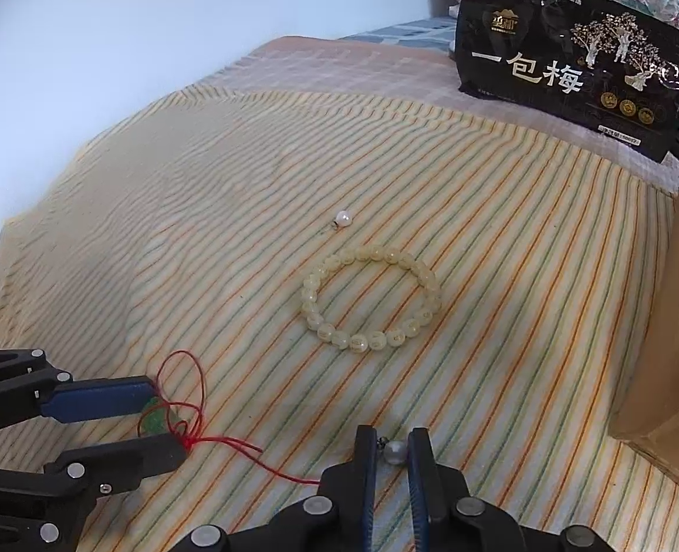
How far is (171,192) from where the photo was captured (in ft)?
0.84

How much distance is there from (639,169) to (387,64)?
325mm

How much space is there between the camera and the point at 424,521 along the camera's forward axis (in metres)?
0.07

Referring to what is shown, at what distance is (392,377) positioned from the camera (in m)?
0.13

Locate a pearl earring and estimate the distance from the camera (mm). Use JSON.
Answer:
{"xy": [395, 453], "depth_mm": 113}

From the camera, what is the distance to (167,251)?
21.0 centimetres

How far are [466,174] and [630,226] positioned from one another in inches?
4.48

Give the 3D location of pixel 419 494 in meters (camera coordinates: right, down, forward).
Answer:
(0.019, 0.054, 0.076)

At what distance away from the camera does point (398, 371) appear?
0.445ft

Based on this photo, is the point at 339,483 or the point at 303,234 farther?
the point at 303,234

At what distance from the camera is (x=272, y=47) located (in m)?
0.55

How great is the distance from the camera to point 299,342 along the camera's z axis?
152 mm

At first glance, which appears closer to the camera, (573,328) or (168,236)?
(573,328)

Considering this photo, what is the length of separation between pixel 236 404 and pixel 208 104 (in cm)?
38.1

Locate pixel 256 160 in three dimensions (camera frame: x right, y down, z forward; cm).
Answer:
(-6.4, -9.0, 26.3)

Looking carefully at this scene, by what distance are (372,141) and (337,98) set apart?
10.5 cm

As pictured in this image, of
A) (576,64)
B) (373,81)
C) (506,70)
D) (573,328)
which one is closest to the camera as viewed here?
(573,328)

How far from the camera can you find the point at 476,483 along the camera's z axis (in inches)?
4.02
